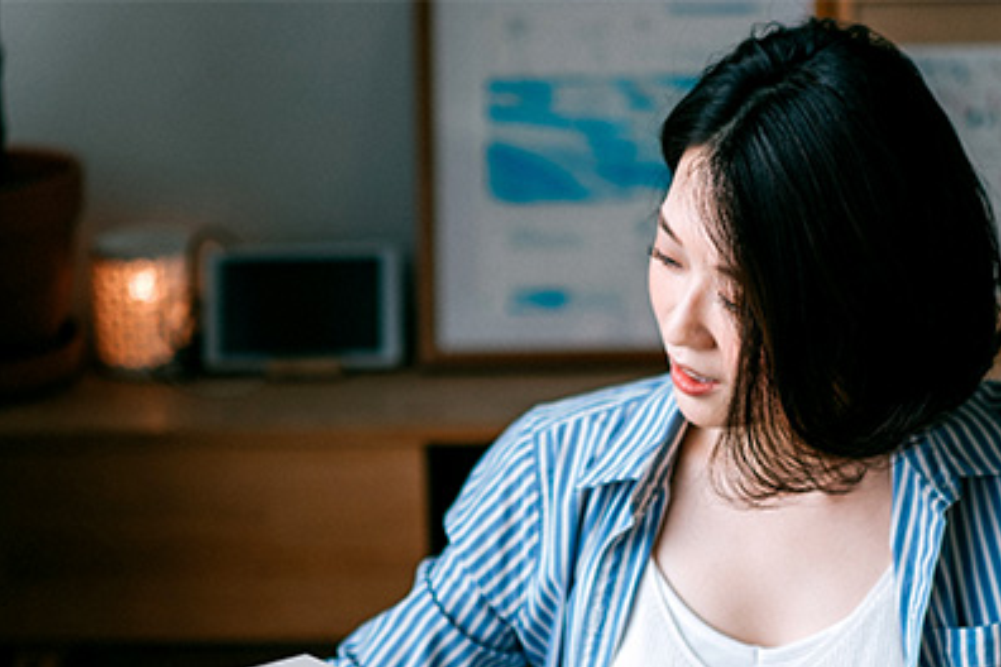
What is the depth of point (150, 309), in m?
2.72
